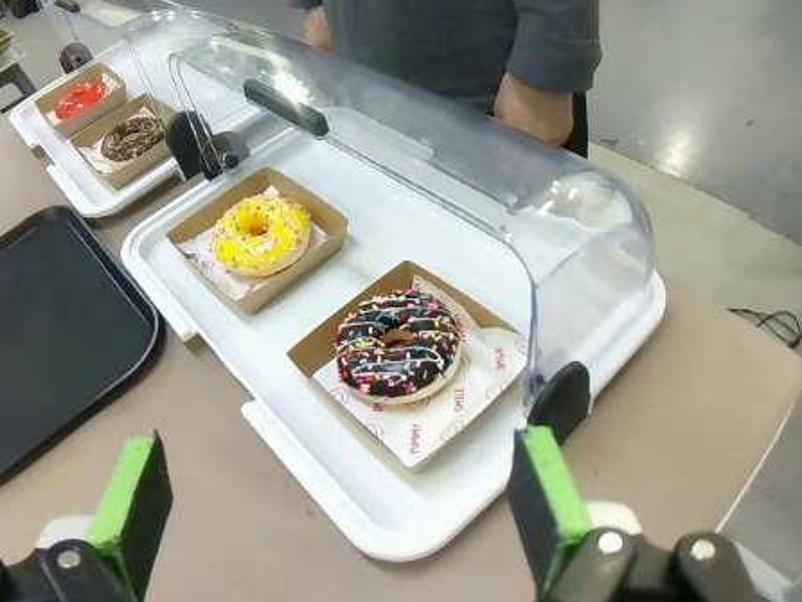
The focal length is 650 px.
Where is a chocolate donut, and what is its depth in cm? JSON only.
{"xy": [398, 344], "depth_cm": 45.6}
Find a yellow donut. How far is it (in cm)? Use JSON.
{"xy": [263, 232], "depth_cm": 60.4}
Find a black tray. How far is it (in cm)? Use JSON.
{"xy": [38, 329], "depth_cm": 63.6}
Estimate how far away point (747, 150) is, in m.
1.615
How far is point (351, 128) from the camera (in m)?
0.385
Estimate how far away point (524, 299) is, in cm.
49.5
